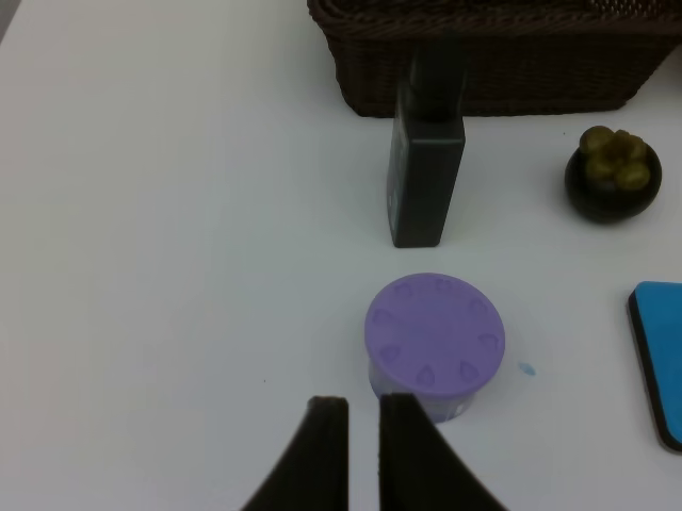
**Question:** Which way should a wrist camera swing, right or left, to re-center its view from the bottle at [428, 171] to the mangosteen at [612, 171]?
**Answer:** Right

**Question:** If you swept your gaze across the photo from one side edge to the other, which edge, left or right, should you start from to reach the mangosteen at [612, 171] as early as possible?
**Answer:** Right

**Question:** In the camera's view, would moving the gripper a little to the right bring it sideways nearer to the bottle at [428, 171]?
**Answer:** Yes

